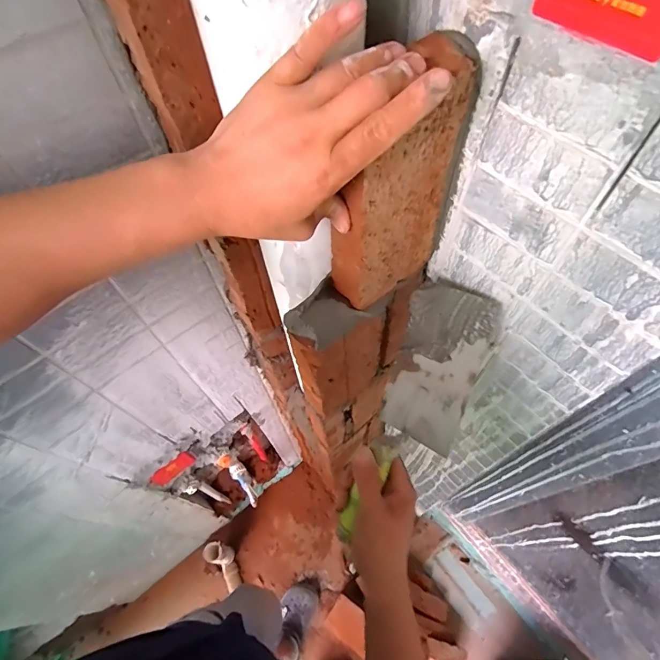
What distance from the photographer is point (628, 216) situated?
26.5cm

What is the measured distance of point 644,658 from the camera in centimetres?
100.4

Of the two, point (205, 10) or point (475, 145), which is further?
point (475, 145)

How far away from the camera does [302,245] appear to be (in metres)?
0.390

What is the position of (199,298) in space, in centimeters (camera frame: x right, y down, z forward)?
(-17.2, -4.2, 53.2)

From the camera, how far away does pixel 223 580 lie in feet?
4.266

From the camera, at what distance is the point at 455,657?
1104 mm

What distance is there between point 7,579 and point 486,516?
1.027 m

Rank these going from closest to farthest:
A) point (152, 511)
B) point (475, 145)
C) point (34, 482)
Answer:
point (475, 145) → point (34, 482) → point (152, 511)

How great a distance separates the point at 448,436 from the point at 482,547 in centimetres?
99.6

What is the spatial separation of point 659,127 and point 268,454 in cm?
121.0

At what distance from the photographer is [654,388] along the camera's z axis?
398mm

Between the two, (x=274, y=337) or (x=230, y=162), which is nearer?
(x=230, y=162)

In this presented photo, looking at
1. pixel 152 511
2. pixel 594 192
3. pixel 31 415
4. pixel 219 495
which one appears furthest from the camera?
pixel 219 495

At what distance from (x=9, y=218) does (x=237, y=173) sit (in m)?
0.128

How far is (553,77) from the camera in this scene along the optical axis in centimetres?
25.2

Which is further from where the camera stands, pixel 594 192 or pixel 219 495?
pixel 219 495

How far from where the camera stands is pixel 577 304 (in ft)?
1.105

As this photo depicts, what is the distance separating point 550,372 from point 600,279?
135mm

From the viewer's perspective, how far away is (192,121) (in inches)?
12.36

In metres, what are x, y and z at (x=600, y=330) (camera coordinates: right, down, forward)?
(0.225, 0.000, 0.334)

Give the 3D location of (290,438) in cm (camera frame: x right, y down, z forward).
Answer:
(-12.0, 32.6, 120.8)

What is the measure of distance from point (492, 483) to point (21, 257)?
915mm
